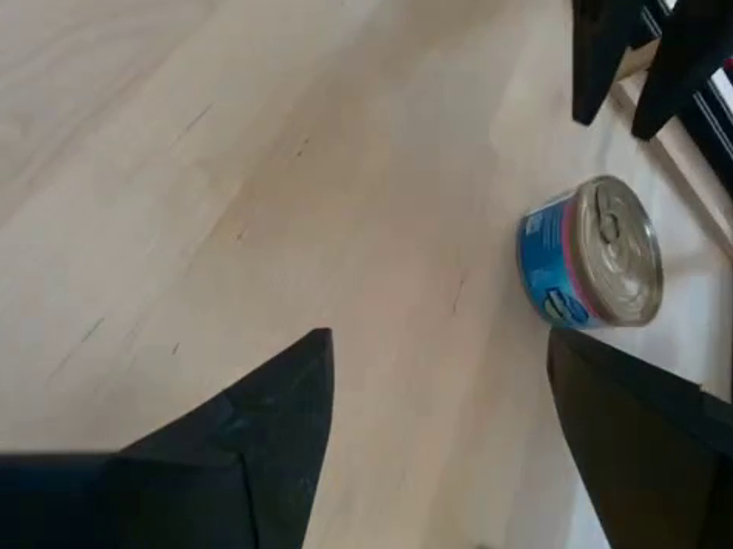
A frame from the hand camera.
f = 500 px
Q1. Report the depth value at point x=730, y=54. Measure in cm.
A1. That's 18.8 centimetres.

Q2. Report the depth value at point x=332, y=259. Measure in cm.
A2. That's 21.1 centimetres.

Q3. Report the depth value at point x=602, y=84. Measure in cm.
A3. That's 19.8 centimetres.

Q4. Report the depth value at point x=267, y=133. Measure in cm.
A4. That's 20.5 centimetres.

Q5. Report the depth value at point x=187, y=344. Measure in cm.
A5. That's 17.1 centimetres.

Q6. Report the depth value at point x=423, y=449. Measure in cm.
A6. That's 21.8 centimetres.

